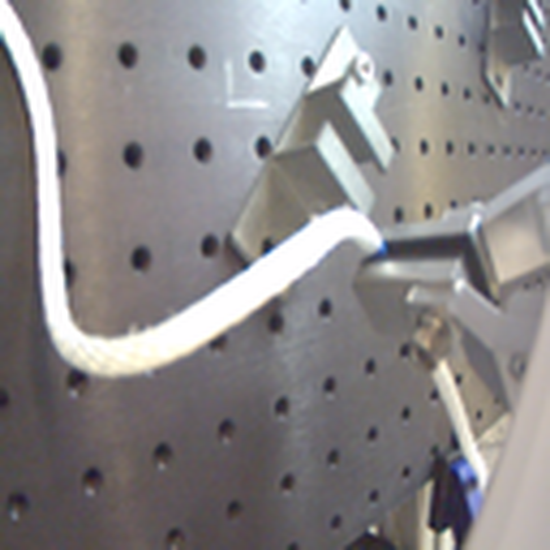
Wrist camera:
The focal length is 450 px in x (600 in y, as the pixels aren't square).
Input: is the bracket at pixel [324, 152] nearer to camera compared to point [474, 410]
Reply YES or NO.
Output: YES
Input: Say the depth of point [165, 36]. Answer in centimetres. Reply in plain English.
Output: The camera is separated from point [165, 36] by 13.7 centimeters.
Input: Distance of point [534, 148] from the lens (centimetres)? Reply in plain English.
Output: Measured from the camera, point [534, 148] is 30.5 centimeters away.
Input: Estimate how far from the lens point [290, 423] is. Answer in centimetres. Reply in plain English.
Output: Point [290, 423] appears at a camera distance of 17.1 centimeters.
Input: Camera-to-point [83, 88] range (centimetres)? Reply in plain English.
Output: The depth of point [83, 88] is 12.2 centimeters.
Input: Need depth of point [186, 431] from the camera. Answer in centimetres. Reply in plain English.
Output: Measured from the camera, point [186, 431] is 14.6 centimeters away.
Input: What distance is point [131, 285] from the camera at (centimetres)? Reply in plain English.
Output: The camera sees point [131, 285] at a depth of 13.4 centimeters.
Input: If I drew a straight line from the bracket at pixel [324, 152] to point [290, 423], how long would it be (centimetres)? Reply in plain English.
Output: The distance of the bracket at pixel [324, 152] from point [290, 423] is about 7.9 centimeters.
